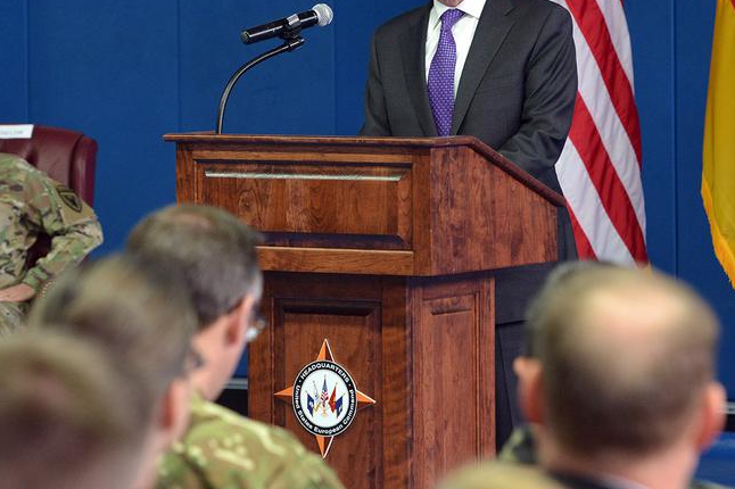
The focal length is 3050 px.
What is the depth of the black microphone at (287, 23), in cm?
698.8
